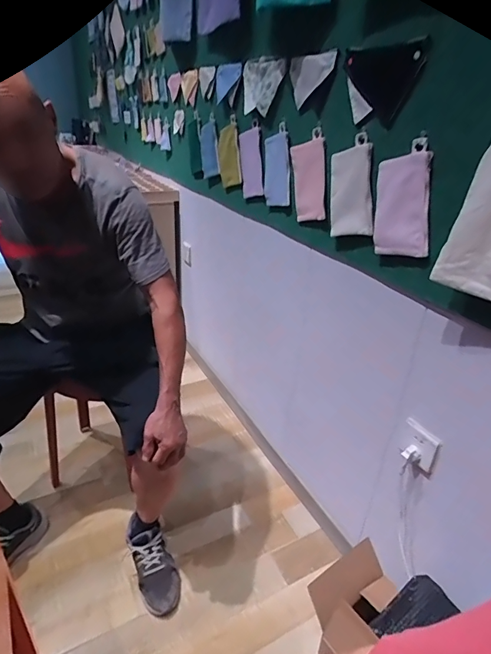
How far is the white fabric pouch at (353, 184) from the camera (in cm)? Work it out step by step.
Edge pixels: (357, 133), (358, 235)
Actual size ~ 22.9 cm
Size in pixels = sqrt((358 - 357)**2 + (235 - 133)**2) = 102 px
Focal length ~ 420 px
Depth = focal length * actual size / size in pixels = 420 * 22.9 / 102 = 94.3 cm
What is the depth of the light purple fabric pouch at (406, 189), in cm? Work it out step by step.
Edge pixels: (423, 135), (418, 258)
Actual size ~ 24.3 cm
Size in pixels = sqrt((423 - 418)**2 + (258 - 135)**2) = 123 px
Depth = focal length * actual size / size in pixels = 420 * 24.3 / 123 = 83.0 cm
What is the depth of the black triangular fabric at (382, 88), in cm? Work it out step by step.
Edge pixels: (388, 45), (388, 129)
Actual size ~ 17.0 cm
Size in pixels = 129 - 45 = 84 px
Depth = focal length * actual size / size in pixels = 420 * 17.0 / 84 = 85.0 cm
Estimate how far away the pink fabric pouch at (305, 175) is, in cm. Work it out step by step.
Edge pixels: (314, 128), (322, 221)
Actual size ~ 23.5 cm
Size in pixels = sqrt((322 - 314)**2 + (221 - 128)**2) = 93 px
Depth = focal length * actual size / size in pixels = 420 * 23.5 / 93 = 106.1 cm
